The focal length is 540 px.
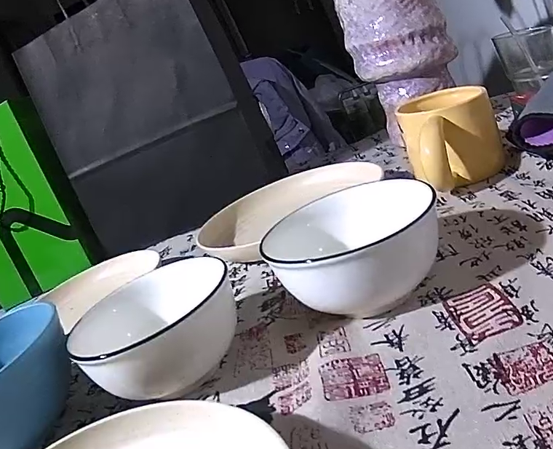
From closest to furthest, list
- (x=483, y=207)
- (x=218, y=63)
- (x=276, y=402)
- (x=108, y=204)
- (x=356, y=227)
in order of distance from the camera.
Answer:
(x=276, y=402) → (x=356, y=227) → (x=483, y=207) → (x=218, y=63) → (x=108, y=204)

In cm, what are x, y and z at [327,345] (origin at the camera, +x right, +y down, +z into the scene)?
(3.2, 7.3, 32.7)

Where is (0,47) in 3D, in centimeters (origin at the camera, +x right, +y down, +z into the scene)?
(-193.4, -139.2, 345.9)

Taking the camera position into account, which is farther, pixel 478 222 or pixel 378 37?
pixel 378 37

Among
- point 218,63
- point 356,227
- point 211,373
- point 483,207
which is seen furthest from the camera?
point 218,63

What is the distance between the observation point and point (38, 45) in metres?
0.676

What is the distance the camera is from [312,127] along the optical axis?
4.716ft

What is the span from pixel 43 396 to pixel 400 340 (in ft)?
0.780

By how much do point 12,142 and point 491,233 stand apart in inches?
24.79

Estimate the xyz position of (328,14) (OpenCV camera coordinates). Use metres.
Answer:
(0.338, -1.299, 3.154)

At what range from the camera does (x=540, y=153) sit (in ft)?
1.527

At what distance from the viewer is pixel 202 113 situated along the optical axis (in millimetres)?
672

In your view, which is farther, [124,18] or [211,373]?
[124,18]

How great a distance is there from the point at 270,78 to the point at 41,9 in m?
3.869

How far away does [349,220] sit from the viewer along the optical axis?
0.406 m

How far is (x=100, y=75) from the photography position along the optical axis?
67.7 cm

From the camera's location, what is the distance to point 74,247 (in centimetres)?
75.0

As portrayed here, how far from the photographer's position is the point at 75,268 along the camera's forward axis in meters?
0.758

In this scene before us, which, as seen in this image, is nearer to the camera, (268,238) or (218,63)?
(268,238)

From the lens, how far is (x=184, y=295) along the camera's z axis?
0.395 m

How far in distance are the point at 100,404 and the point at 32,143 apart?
482mm

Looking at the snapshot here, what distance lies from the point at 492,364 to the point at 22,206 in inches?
26.85

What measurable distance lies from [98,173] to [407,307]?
516 mm
